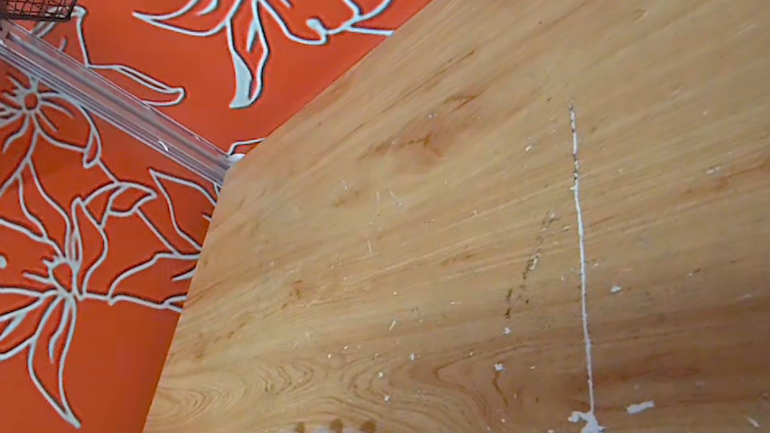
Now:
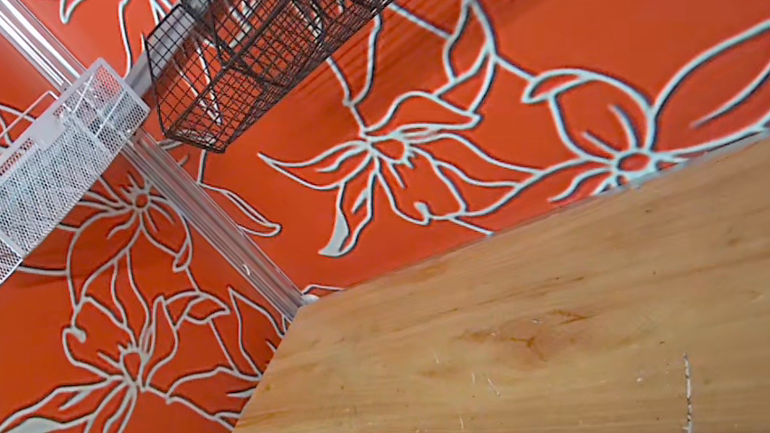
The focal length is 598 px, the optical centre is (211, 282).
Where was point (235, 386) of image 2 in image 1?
[179, 268]
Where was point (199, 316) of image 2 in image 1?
[124, 208]
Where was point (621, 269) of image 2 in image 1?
[509, 30]
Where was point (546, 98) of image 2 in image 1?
out of view
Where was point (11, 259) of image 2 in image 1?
out of view
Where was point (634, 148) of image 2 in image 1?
out of view
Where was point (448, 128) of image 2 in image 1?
out of view
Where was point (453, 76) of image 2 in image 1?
out of view
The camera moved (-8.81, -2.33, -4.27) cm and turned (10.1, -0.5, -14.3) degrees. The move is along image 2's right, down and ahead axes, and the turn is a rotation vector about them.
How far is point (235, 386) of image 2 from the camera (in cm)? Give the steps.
Match in image 1: (179, 268)
Lens distortion: small
With the camera's turn undone = (179, 268) rotated by (-10.1, 0.5, 14.3) degrees = (175, 366)
Shift in x = 175 - 235 = -60 px
Pixels from centre = 175 - 211 = -36 px
Depth = (focal length × move right - pixels from centre × move ahead) / shift = (598 × (-8.81) - (-36) × (-4.27)) / (-60) = (-5268.38 - 153.72) / (-60) = -5422.1 / (-60) = 90.4 cm
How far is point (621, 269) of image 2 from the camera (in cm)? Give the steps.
Match in image 1: (509, 30)
Lens distortion: small, but non-square pixels can throw off triangulation
Depth ≈ 46.4 cm
